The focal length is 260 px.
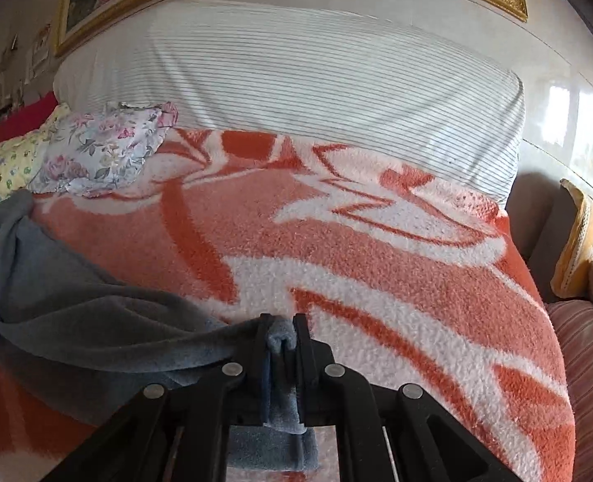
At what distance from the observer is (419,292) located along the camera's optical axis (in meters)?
0.242

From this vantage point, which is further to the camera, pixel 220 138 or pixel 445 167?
pixel 220 138

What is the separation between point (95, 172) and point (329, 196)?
0.492 m

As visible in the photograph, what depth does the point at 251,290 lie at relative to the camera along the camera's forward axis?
23.5cm

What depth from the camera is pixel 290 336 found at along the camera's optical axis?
0.100m

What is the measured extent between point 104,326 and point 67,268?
154 millimetres

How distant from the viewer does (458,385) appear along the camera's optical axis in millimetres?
160

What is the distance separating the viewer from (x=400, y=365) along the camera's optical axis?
0.179m

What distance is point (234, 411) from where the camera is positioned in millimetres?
63

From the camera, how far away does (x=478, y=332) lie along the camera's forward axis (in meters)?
0.198

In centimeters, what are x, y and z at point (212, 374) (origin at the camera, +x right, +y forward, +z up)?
(-2.7, 7.1, -4.3)

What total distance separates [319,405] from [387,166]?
46.7 cm

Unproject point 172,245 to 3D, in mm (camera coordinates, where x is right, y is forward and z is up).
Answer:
(-148, 281, -4)

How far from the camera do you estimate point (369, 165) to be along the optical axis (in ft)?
1.522

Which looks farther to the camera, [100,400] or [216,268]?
[216,268]

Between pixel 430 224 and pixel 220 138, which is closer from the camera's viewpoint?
pixel 430 224

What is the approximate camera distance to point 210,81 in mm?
450

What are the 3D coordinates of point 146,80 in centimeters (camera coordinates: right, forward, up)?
(-36.0, 45.6, 40.7)

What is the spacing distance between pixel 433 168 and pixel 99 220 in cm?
62.6

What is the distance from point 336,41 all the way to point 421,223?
0.385 metres

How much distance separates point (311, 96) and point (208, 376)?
505 millimetres

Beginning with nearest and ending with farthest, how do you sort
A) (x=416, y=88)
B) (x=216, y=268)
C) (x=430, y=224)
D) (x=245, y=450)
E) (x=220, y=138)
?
(x=245, y=450) → (x=216, y=268) → (x=430, y=224) → (x=416, y=88) → (x=220, y=138)

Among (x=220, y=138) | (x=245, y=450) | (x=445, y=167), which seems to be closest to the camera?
(x=245, y=450)
